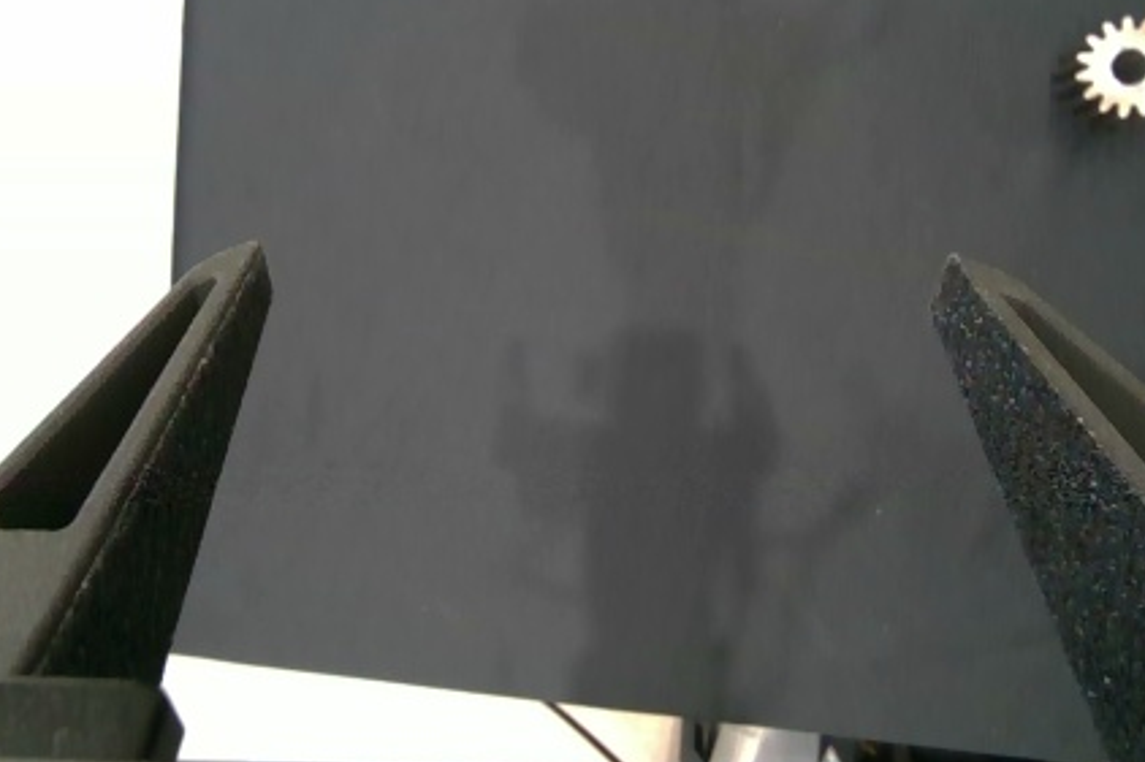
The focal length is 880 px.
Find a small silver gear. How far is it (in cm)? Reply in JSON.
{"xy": [1130, 63], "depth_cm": 37.2}
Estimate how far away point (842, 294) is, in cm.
40.8
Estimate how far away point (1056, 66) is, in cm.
39.4
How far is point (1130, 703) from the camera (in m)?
0.084
